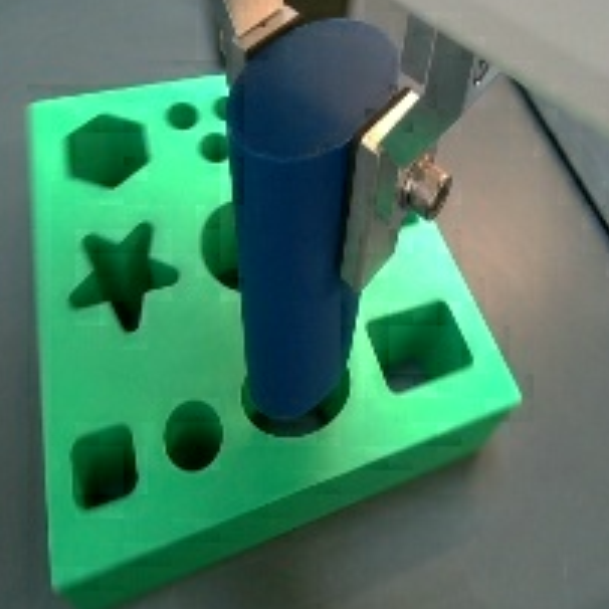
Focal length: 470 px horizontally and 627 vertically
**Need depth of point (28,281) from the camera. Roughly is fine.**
Approximately 0.29 m.

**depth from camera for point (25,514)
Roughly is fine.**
Approximately 0.23 m.

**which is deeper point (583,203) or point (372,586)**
Point (583,203).

